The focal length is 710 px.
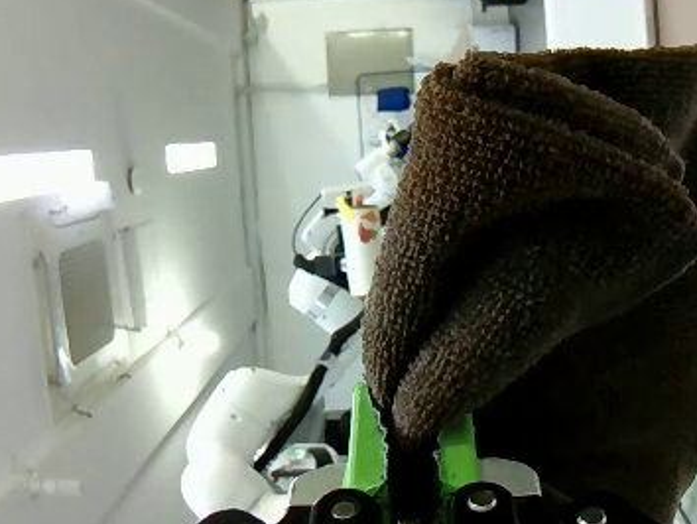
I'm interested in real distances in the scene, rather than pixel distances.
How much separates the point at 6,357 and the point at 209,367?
7.311ft

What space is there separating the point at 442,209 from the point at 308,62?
233.81 inches

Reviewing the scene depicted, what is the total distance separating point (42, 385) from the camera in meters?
2.731

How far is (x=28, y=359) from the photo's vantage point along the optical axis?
265.5cm

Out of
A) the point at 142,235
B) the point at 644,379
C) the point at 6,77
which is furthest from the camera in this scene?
the point at 142,235

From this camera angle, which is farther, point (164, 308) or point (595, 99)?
point (164, 308)

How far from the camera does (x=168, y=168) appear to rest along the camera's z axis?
13.718ft

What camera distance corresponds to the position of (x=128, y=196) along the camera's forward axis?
3.647 meters

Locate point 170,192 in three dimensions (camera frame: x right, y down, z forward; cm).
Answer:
(-107.2, -41.0, 421.2)

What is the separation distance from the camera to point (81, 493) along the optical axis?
2.905m

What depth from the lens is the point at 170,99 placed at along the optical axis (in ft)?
13.925

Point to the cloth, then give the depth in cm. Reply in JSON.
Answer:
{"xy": [564, 257], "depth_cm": 11.8}

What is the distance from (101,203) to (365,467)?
11.312 ft

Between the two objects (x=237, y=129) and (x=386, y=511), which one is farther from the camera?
(x=237, y=129)

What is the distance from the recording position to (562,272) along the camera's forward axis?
0.117 meters

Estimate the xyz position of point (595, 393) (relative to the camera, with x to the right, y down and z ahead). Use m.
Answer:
(0.050, 0.027, 0.138)

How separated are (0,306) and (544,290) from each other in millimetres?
2740

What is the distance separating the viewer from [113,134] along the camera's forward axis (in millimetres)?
3490
